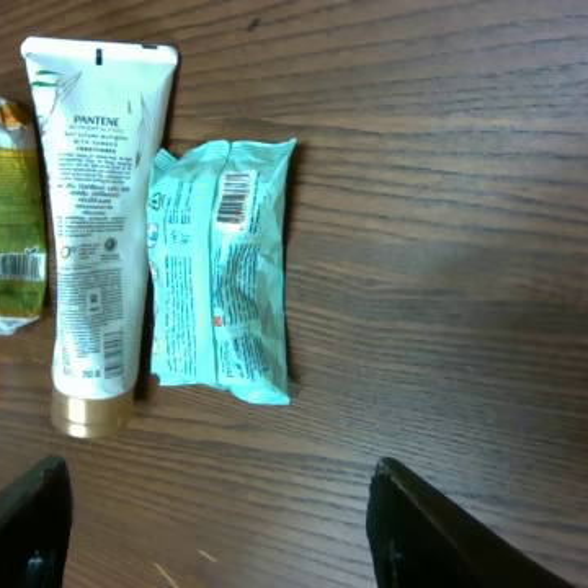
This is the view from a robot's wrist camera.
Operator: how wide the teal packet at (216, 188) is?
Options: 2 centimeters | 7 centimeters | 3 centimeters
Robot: 7 centimeters
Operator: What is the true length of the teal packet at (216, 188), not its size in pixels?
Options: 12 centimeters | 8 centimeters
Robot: 12 centimeters
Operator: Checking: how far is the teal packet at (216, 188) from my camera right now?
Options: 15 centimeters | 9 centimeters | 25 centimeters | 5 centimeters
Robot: 25 centimeters
